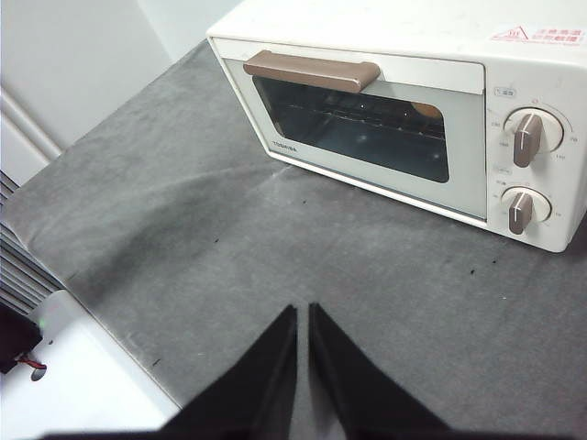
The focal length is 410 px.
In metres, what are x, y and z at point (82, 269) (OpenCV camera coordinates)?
(-0.298, 0.069, 0.567)

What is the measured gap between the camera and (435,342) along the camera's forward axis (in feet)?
1.18

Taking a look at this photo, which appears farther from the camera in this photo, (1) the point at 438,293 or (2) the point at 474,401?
(1) the point at 438,293

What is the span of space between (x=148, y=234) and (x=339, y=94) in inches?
13.37

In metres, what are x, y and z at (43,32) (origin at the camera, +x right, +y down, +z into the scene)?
(-0.816, -0.592, 1.311)

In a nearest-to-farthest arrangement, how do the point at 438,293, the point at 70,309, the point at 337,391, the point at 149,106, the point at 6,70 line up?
the point at 337,391 < the point at 438,293 < the point at 70,309 < the point at 149,106 < the point at 6,70

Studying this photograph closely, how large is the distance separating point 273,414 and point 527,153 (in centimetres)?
25.5

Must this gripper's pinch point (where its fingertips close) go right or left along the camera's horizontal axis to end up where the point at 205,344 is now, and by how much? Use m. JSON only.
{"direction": "left", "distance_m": 0.099}

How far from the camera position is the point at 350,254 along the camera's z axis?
1.459 feet

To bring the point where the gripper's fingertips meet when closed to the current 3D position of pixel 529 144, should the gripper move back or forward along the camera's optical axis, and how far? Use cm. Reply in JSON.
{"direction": "forward", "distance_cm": 14.1}

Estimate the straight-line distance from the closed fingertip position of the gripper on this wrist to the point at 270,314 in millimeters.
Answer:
313

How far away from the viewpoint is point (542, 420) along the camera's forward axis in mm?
300

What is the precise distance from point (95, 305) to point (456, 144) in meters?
0.45

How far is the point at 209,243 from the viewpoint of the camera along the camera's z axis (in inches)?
20.52

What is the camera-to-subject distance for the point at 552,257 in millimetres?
375

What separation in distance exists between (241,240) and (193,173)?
17.8 cm

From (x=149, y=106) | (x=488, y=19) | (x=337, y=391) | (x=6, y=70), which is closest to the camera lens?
(x=337, y=391)

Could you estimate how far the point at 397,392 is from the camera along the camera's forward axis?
3.01 inches

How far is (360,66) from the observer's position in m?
0.32

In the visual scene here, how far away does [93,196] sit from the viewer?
675mm

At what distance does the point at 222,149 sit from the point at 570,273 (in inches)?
19.01

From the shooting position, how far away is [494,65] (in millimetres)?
258

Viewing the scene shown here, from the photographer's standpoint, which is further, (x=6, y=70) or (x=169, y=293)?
(x=6, y=70)

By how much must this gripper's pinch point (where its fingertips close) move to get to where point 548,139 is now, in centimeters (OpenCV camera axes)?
(16.1, -8.1, 14.8)

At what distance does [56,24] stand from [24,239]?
3.270 ft

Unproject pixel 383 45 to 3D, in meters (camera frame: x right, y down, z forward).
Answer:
(0.061, -0.127, 0.304)
